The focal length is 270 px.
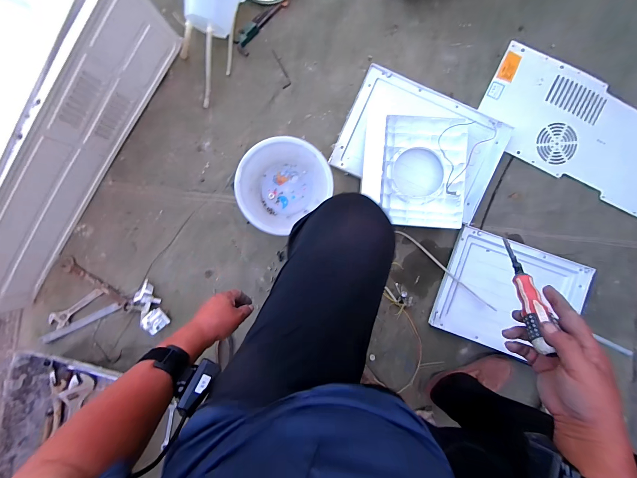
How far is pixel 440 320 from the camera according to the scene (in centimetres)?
75.9

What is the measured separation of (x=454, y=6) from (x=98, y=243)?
1238 mm

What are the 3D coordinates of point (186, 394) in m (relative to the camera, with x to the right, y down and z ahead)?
(-0.181, 0.212, 0.372)

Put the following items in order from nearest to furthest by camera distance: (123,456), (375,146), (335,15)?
(123,456) → (375,146) → (335,15)

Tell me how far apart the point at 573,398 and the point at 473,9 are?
3.185 ft

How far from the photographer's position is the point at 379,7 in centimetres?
77.3

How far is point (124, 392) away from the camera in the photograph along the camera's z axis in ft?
1.080

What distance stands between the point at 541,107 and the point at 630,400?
2.880 ft

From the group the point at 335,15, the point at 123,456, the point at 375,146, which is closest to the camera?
the point at 123,456

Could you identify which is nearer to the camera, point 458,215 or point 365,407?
point 365,407

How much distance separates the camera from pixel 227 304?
483 millimetres

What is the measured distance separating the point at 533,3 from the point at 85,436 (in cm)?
130.7

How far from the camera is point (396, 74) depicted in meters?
0.758

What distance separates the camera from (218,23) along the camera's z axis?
70.3 cm

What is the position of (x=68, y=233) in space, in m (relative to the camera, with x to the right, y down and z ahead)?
(-0.736, -0.016, 0.801)

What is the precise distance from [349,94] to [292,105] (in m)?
0.165

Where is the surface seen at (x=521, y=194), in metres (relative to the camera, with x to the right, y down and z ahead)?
(0.579, -0.126, 0.776)

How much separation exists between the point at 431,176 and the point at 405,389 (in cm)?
59.2

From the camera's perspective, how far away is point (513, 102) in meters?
0.771

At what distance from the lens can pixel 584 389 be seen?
0.292 meters

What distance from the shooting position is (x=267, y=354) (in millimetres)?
331

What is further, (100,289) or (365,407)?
(100,289)

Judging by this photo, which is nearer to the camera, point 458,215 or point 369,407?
point 369,407
